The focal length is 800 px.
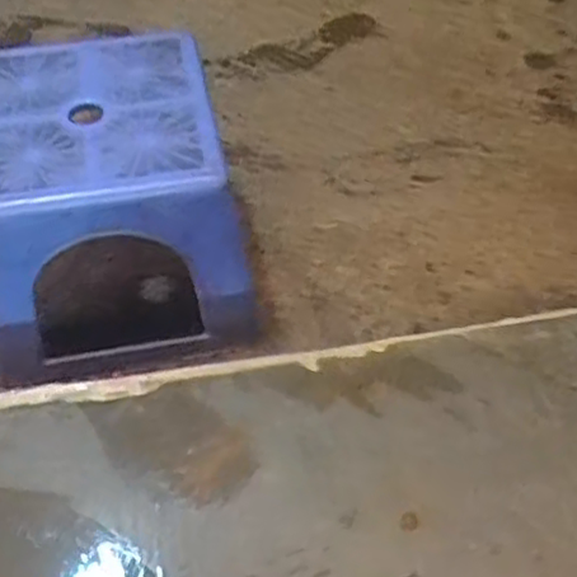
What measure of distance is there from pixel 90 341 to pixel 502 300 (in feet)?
1.40

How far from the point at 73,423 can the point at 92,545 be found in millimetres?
92

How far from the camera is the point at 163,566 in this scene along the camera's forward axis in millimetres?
505

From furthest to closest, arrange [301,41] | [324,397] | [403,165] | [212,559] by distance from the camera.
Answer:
[301,41] > [403,165] > [324,397] > [212,559]

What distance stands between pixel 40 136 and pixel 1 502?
0.29m

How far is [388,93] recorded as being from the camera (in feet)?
3.39

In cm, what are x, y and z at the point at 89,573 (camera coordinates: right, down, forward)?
(-12.7, 18.1, 50.2)

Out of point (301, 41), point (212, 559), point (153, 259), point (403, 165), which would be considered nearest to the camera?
point (212, 559)

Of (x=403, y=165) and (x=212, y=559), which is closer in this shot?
(x=212, y=559)

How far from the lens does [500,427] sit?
579 mm

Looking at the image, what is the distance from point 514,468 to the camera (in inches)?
22.05

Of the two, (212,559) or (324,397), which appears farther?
(324,397)

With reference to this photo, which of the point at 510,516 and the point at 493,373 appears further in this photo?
the point at 493,373

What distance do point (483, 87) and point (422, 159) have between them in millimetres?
198

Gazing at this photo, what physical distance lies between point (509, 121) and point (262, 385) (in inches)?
23.48

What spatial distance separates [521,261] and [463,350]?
281 millimetres

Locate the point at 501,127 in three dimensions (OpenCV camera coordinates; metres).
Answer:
(0.264, -0.200, 1.001)

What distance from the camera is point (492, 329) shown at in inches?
24.52

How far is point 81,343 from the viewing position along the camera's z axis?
81.0cm

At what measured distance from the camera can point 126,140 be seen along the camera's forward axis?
2.151 feet

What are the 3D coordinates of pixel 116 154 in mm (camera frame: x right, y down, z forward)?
(-141, -109, 650)

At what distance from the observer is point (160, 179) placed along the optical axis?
0.63 metres

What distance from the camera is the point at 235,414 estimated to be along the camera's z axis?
1.847ft
